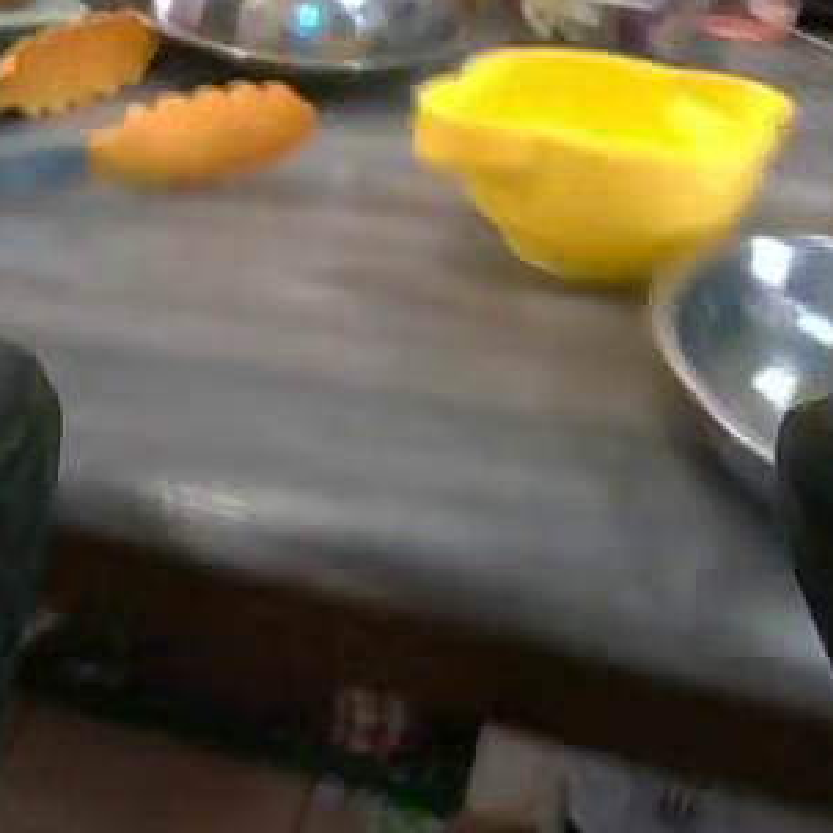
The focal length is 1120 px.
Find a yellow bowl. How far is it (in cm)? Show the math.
Pixel: (608, 169)
Opposite edges: (416, 134), (754, 197)
Apparent size = √((754 - 416)² + (197 - 134)²) = 344 px
Real size ≈ 10.7 cm
Depth = focal length · real size / apparent size = 1120 · 10.7 / 344 = 34.8 cm
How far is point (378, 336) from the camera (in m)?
0.33
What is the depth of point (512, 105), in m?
0.40
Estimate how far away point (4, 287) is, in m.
0.33
